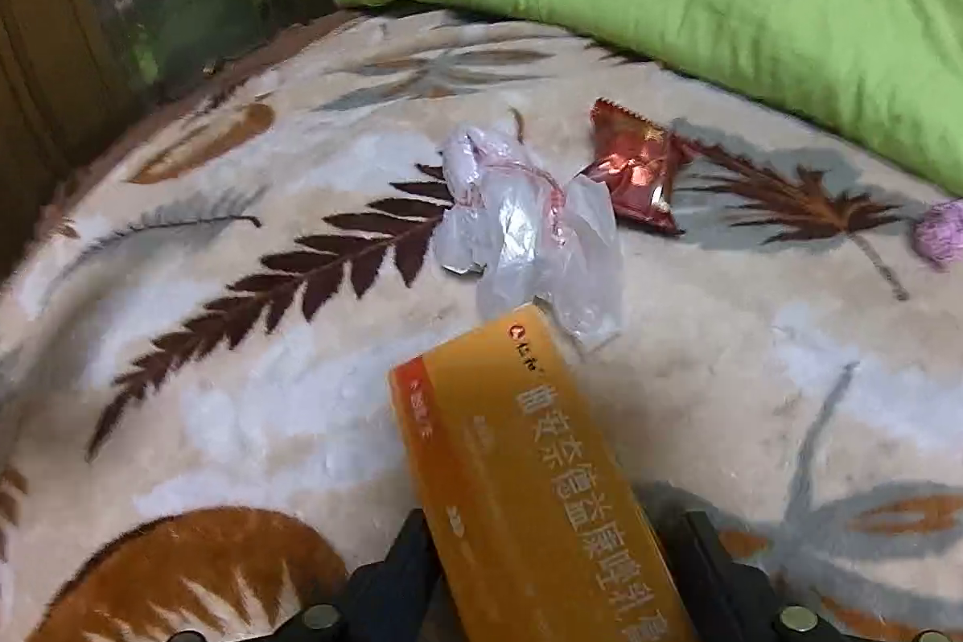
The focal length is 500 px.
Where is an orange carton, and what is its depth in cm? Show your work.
Pixel: (541, 521)
Opposite edges: (442, 570), (633, 492)
Span in pixels = √((633 − 442)² + (570 − 492)²) = 206 px
True span ≈ 4.5 cm
Distance = focal length × true span / span in pixels = 500 × 4.5 / 206 = 10.9 cm
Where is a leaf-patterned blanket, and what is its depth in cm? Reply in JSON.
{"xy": [243, 401], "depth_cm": 14.9}
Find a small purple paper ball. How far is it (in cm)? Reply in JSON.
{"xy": [944, 232], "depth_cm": 16.2}
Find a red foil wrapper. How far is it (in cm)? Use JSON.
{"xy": [641, 167], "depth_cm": 17.4}
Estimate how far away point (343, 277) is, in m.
0.18
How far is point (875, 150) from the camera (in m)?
0.22
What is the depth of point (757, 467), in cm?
13.1
